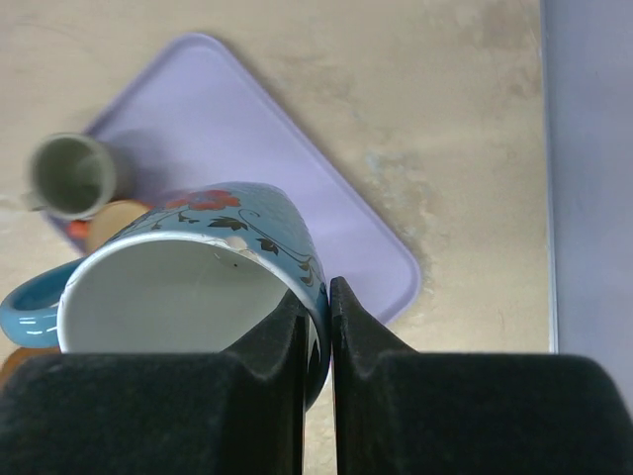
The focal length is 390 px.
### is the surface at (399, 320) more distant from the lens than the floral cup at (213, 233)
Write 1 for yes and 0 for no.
1

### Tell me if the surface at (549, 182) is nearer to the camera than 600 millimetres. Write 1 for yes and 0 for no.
1

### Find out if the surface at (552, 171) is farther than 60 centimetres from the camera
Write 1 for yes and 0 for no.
0

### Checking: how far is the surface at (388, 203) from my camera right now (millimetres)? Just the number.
353

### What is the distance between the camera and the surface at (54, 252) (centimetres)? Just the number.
36.3

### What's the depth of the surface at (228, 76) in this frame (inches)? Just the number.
13.4

